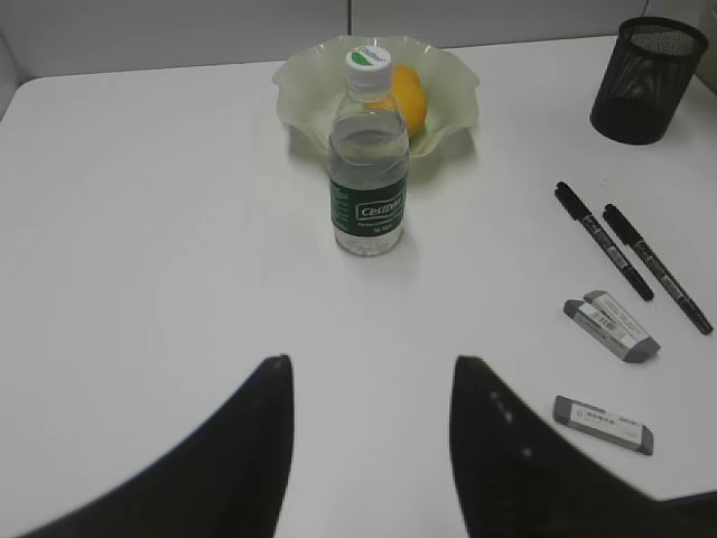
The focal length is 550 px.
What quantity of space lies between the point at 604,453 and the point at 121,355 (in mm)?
339

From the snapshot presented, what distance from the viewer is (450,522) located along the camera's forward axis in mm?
329

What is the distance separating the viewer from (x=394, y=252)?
474mm

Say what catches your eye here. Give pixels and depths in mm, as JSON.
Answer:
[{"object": "bottle", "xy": [369, 157], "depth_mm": 397}, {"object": "pens", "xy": [604, 240], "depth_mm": 475}]

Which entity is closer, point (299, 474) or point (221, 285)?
point (299, 474)

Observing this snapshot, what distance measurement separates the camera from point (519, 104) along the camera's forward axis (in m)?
0.63

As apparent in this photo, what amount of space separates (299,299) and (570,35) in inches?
21.63

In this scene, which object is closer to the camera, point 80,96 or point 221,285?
point 221,285

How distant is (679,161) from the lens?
21.95 inches

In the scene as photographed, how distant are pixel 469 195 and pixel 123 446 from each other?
1.164ft

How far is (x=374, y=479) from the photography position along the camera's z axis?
0.35 m

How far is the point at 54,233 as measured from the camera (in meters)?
0.49

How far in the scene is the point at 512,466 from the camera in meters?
0.08

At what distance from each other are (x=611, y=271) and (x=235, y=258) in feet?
1.03

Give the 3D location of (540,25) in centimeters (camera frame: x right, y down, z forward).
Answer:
(23.5, -28.9, 71.9)

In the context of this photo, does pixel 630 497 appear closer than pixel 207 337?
Yes

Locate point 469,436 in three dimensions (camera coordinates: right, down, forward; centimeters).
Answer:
(2.0, 3.4, 10.1)

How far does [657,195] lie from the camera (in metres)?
0.52
